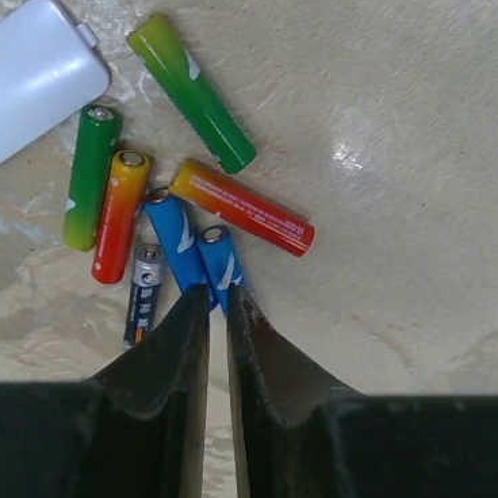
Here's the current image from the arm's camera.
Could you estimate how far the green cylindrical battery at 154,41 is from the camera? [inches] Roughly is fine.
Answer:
5
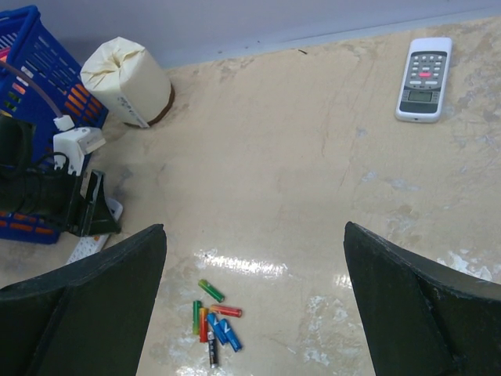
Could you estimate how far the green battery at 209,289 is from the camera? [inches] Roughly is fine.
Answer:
17
